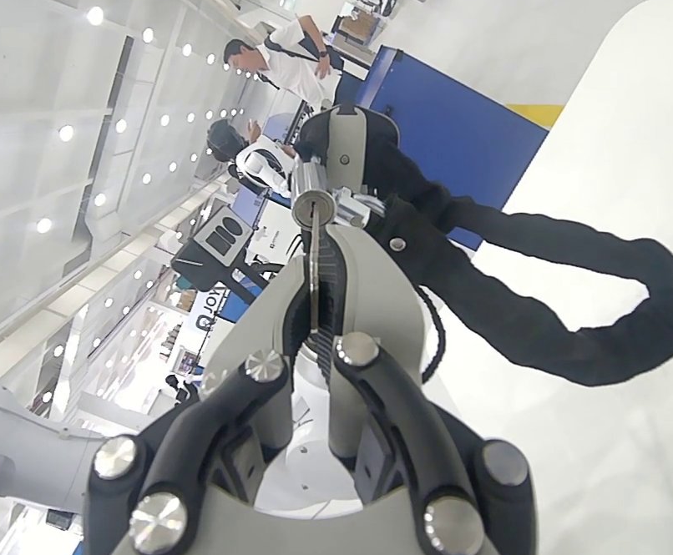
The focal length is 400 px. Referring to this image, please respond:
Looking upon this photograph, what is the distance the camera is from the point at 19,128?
341.4 cm

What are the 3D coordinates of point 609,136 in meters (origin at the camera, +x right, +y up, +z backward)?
(0.330, 0.170, -0.505)

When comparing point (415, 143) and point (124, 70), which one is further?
point (124, 70)

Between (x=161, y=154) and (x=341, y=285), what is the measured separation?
248.50 inches

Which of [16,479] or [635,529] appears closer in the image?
[635,529]

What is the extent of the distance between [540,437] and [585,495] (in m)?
0.069

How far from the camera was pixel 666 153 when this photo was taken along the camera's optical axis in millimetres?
422

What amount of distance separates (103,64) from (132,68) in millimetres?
554

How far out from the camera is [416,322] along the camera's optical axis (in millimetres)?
100

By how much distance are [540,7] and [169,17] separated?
4686mm

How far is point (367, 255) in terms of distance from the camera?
0.111 metres

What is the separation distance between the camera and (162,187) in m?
5.697

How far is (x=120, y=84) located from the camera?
4561mm

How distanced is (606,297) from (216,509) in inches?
18.01

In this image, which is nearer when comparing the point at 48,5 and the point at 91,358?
the point at 48,5

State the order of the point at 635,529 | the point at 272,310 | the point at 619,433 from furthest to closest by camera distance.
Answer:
the point at 619,433
the point at 635,529
the point at 272,310

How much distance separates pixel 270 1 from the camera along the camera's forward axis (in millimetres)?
5593

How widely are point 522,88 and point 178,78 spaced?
16.649 feet

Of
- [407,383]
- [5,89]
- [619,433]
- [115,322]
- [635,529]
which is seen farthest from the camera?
[115,322]

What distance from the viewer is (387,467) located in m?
0.079

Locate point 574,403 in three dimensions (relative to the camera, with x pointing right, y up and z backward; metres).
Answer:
(0.221, -0.118, -0.403)

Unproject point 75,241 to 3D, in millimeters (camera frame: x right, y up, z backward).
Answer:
(-3460, 466, -4917)

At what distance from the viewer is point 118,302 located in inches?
207.58
